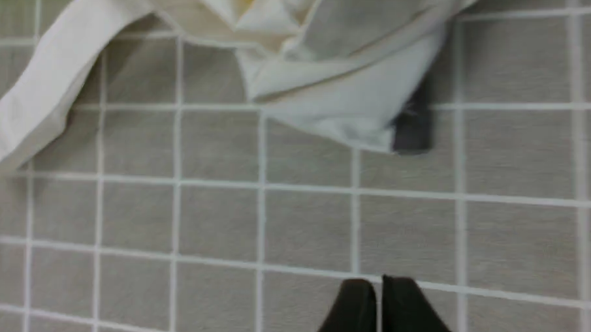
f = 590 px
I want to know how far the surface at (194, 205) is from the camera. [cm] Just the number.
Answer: 30.9
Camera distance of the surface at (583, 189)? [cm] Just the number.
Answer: 23.2
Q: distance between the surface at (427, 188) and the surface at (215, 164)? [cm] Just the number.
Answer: 10.9
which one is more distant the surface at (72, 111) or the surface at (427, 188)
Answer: surface at (72, 111)
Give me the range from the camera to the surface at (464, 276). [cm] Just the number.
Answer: 25.0
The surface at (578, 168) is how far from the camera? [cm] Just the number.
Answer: 23.4
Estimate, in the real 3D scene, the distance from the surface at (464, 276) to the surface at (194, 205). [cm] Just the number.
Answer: 14.0
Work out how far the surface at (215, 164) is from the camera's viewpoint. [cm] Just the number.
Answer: 30.6
